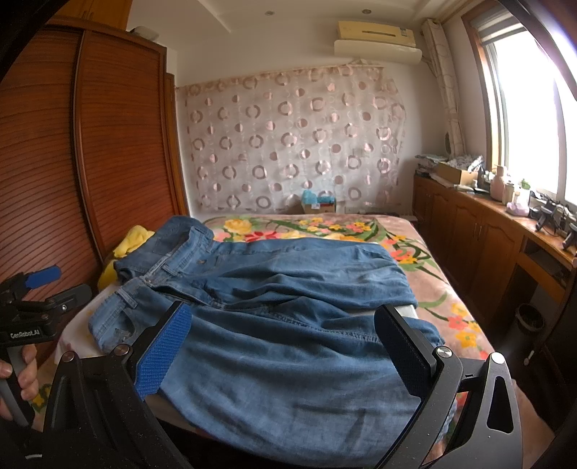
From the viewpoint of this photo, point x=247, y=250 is 0.553 m away.
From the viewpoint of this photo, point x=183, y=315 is 0.101 m away.
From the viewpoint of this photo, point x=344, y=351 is 0.254 m away.
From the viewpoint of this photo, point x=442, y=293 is 0.673 m away.
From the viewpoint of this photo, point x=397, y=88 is 1.604 m away.
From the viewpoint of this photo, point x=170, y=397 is 0.185 m away.
